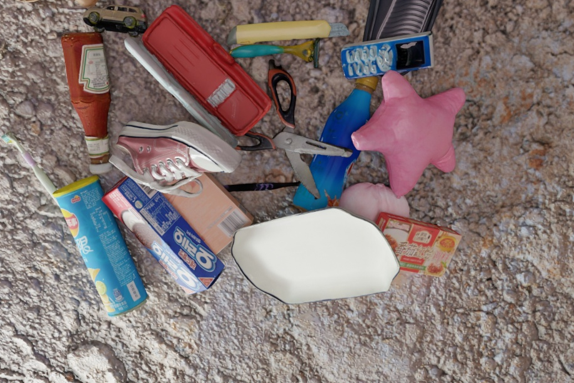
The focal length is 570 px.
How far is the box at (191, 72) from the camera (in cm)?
77.9
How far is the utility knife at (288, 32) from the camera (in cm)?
83.0
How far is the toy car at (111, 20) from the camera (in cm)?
82.0
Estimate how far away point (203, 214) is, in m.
0.87
